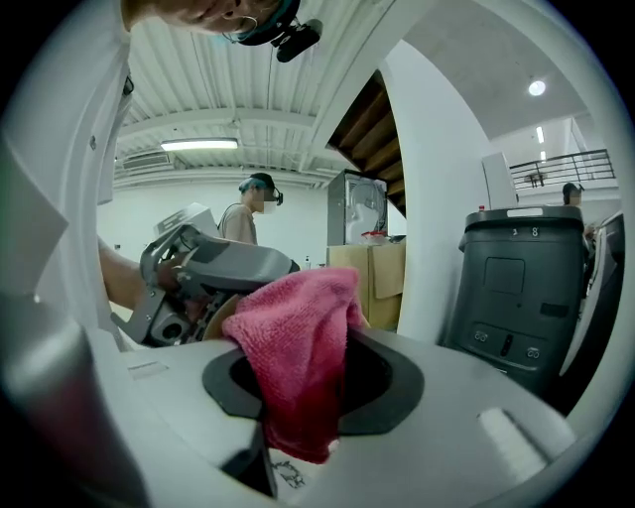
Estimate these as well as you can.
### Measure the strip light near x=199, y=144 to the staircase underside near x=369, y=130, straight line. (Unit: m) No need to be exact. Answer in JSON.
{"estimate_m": 2.3}

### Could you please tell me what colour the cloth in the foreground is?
The cloth is pink.

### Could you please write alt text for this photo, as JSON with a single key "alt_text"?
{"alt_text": "Fisheye view of a cloth draped in front of a grey mechanical device, with people wearing headgear, a cardboard box and a large dark bin in a white room."}

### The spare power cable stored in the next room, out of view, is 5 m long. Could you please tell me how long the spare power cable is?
5 m long

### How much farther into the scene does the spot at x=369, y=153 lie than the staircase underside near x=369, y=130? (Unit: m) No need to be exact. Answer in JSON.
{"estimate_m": 0.3}

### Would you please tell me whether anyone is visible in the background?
Yes, a person wearing dark headgear can be seen in the background.

